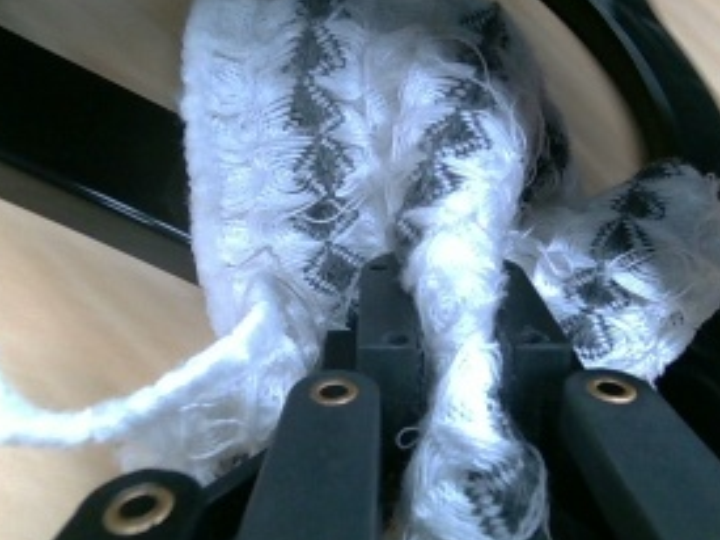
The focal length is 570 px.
(1) How far is the white cloth at (x=386, y=142) from the spot at (x=551, y=433)?
Options: 5 cm | 3 cm
Solution: 5 cm
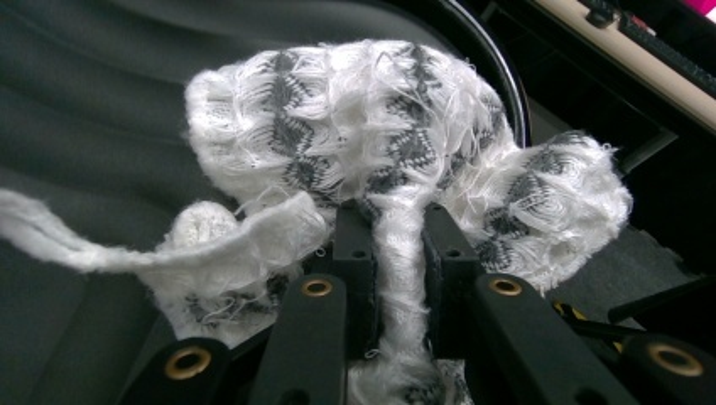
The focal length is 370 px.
(2) How far is the cloth at (x=395, y=142) from the spot at (x=313, y=218)?
Options: 3 cm | 4 cm | 8 cm | 6 cm
Solution: 3 cm
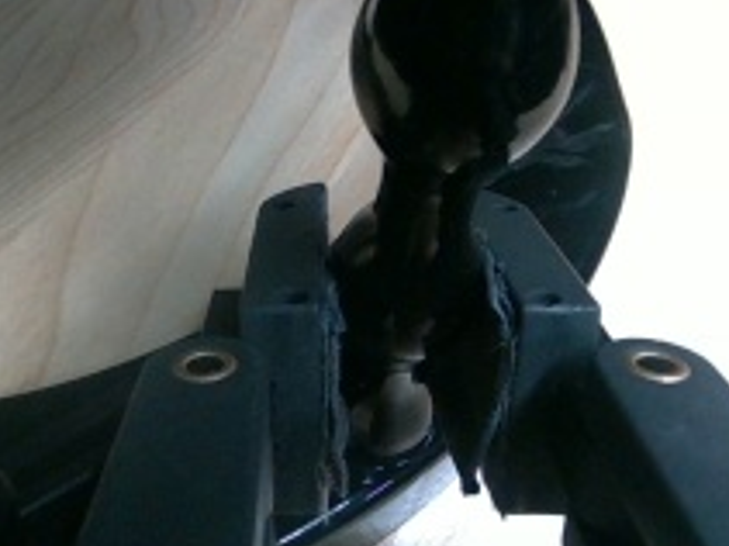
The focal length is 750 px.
(3) How far is the spot at (x=302, y=63) from the beaded black post at (x=454, y=50)?
Options: 11 cm | 2 cm | 6 cm | 3 cm
Solution: 11 cm
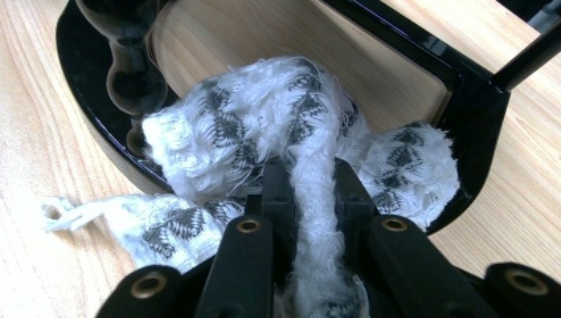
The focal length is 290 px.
(4) How far is the cloth at (x=265, y=113) from the spot at (x=369, y=97)?
Options: 25 cm | 6 cm | 12 cm
Solution: 12 cm
